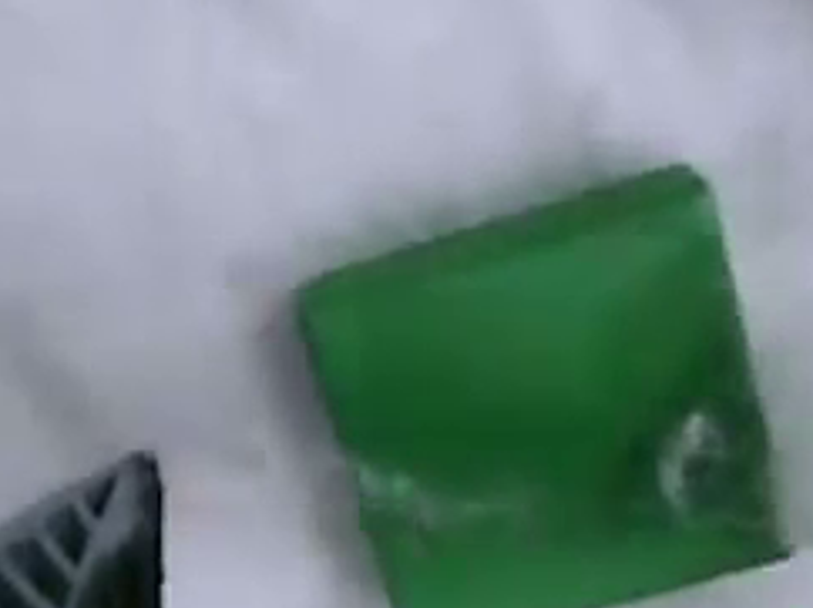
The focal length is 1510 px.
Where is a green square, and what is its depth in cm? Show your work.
Position in the image: (539, 394)
Edge pixels: (355, 466), (746, 357)
Apparent size = sqrt((746 - 355)**2 + (466 - 357)**2) = 406 px
Physical size ~ 3.5 cm
Depth = focal length * physical size / apparent size = 1510 * 3.5 / 406 = 13.0 cm
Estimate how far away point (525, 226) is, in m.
0.131
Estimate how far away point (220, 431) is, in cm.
13.9
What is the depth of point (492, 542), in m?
0.135
